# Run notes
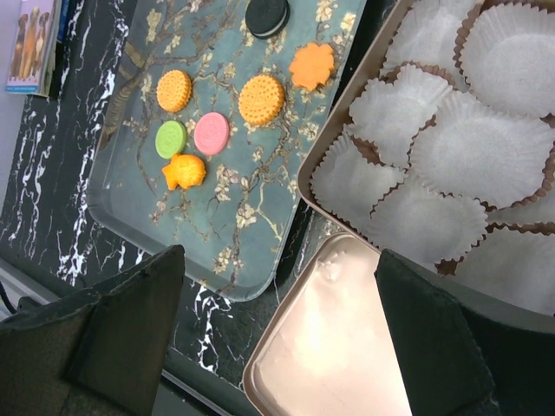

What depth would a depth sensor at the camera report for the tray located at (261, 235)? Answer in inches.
12.9 inches.

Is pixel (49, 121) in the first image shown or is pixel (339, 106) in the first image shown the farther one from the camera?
Pixel (49, 121) in the first image shown.

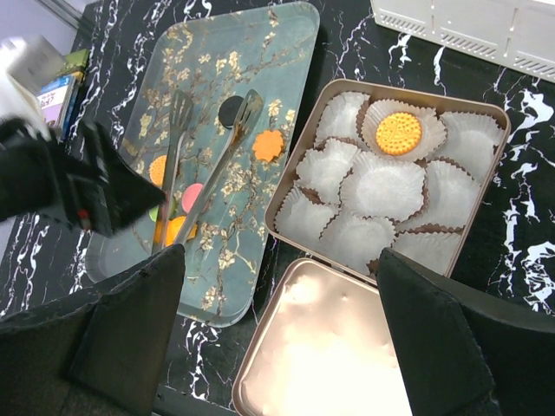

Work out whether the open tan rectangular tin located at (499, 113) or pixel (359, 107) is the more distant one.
Pixel (359, 107).

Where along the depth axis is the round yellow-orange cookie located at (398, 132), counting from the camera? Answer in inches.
14.3 inches.

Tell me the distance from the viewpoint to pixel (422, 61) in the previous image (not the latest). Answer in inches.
9.8 inches.

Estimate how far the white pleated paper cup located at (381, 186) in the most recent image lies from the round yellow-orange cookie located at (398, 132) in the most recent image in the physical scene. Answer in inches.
2.6 inches.

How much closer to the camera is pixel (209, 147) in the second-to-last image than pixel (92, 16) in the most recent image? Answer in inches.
15.2 inches.

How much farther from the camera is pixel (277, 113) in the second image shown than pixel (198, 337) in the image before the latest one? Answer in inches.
3.4 inches.

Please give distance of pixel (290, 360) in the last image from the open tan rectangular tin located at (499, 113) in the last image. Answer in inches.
12.2 inches.

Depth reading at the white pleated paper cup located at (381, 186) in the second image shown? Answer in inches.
13.7 inches.

